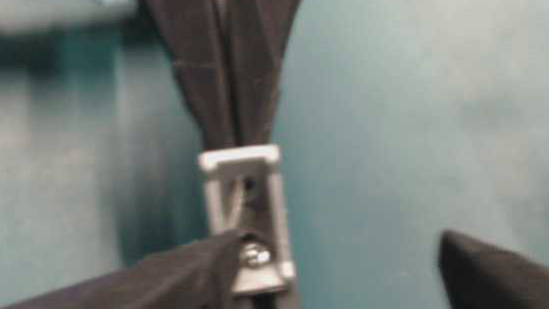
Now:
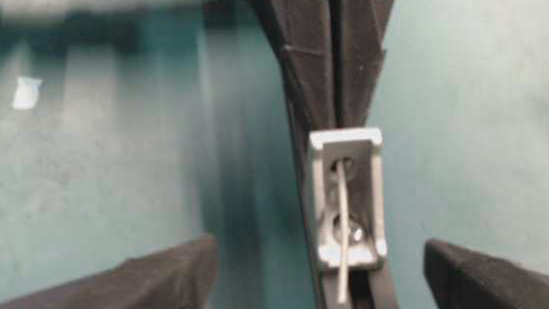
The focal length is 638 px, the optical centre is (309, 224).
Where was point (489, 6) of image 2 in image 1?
[416, 12]
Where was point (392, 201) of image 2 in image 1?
[316, 215]
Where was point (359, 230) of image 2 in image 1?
[264, 251]
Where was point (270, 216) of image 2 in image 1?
[189, 237]
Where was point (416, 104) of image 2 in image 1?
[341, 115]
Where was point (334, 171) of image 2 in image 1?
[236, 189]
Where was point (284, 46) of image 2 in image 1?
[175, 62]
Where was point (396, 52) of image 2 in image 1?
[321, 62]
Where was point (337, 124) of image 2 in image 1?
[236, 141]
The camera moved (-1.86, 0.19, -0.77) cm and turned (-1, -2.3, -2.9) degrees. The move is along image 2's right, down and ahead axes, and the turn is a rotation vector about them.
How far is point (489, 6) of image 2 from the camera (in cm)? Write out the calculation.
Same point in image 1: (416, 12)
Lens distortion: small
Corrected for the turn = (416, 12) rotated by (1, 2.3, 2.9) degrees = (454, 4)
Shift in x = 454 - 489 = -35 px
Pixels from centre = 454 - 309 = 145 px
Depth = (focal length * move right - pixels from centre * move ahead) / shift = (638 * (-1.86) - 145 * (-0.77)) / (-35) = (-1186.68 - (-111.65)) / (-35) = -1075.03 / (-35) = 30.7 cm
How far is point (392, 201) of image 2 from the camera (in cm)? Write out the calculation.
Same point in image 1: (316, 215)
Lens distortion: small
Corrected for the turn = (316, 215) rotated by (1, 2.3, 2.9) degrees = (342, 205)
Shift in x = 342 - 392 = -50 px
Pixels from centre = 342 - 309 = 33 px
Depth = (focal length * move right - pixels from centre * move ahead) / shift = (638 * (-1.86) - 33 * (-0.77)) / (-50) = (-1186.68 - (-25.41)) / (-50) = -1161.27 / (-50) = 23.2 cm
